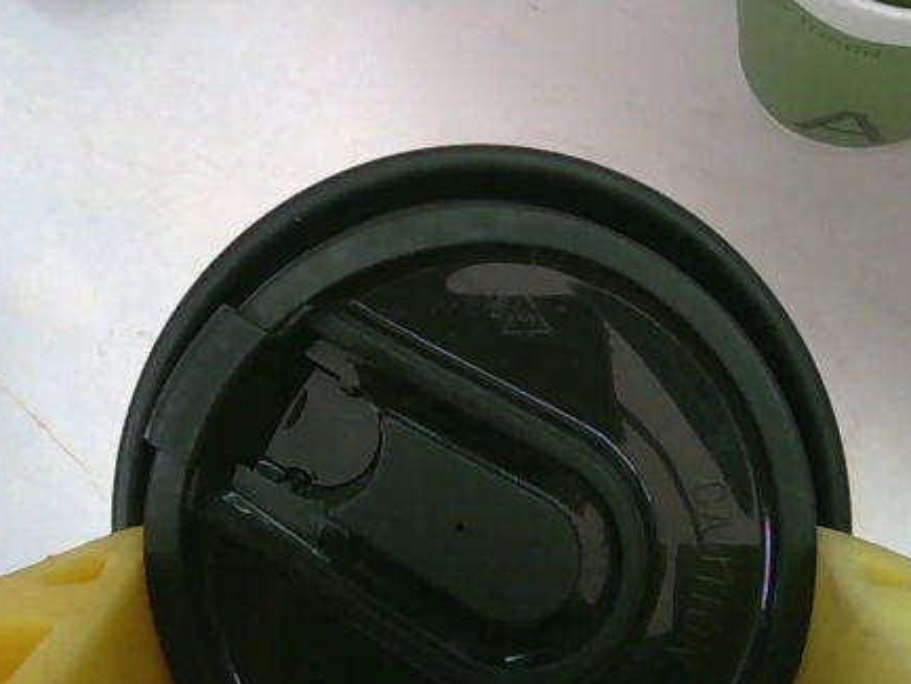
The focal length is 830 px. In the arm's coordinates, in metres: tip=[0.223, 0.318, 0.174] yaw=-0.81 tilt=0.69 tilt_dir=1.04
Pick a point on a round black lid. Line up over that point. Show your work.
Round black lid: pixel (478, 518)
Spot straight below the gripper: (485, 581)
Error right in the image ≈ 0.001 m
Error up in the image ≈ 0.009 m
Image right, in the arm's axes = (cos(yaw), sin(yaw)) = (cos(-0.81), sin(-0.81)) = (0.689, -0.724)
Image up, in the arm's axes = (-sin(yaw), cos(yaw)) = (0.724, 0.689)
Move = error right × image right + error up × image up = 0.001 × (0.689, -0.724) + 0.009 × (0.724, 0.689) = (0.007, 0.005) m
Target = tip + move = (0.223, 0.318) + (0.007, 0.005) = (0.230, 0.323) m
Length of the move = √(0.007² + 0.005²) = 0.009 m
Lined up before moving (within 0.02 m)? 0.009 < 0.02, so yes
